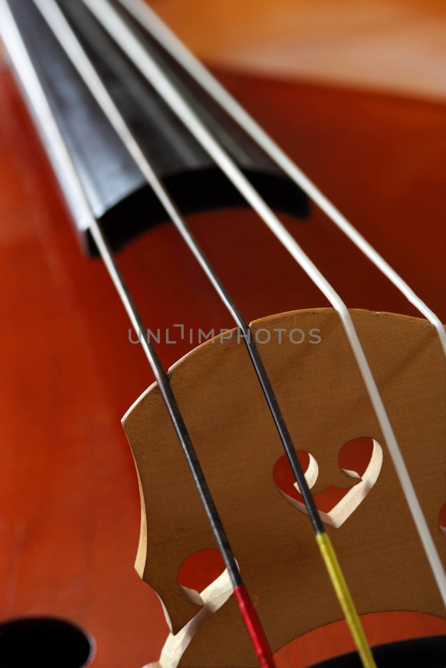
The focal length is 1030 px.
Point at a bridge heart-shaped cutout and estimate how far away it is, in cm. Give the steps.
Location: (334, 496)
Opposite edges: (284, 495), (381, 466)
Size in the image = √((381 - 284)² + (495 - 466)²) = 101 px
Physical size ≈ 1.7 cm
Depth = focal length × physical size / size in the image = 1030 × 1.7 / 101 = 17.3 cm
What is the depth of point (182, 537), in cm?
14.9
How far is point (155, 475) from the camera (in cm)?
14.7
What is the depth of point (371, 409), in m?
0.152
